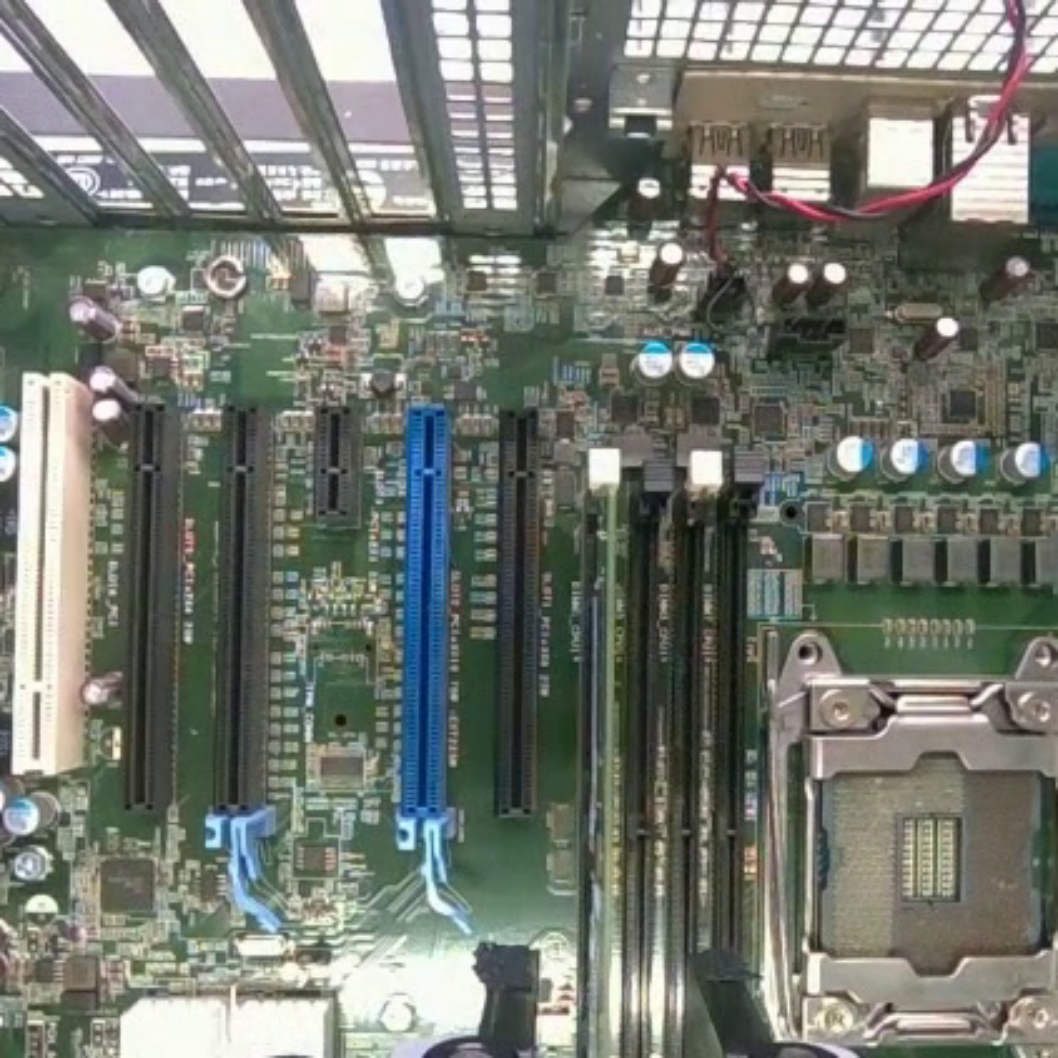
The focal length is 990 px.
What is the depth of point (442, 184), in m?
0.204
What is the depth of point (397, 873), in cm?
22.4
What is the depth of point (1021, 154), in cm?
20.4
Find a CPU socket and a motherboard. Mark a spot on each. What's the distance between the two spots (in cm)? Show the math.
CPU socket: pixel (931, 858), depth: about 22.6 cm
Motherboard: pixel (612, 600), depth: about 22.5 cm
Offset in the image plane: about 9.4 cm
Depth offset = 22.6 - 22.5 = 0.1 cm
Total distance = sqrt(offset in the image plane^2 + depth offset^2) = sqrt(9.4^2 + 0.1^2) = 9.4 cm
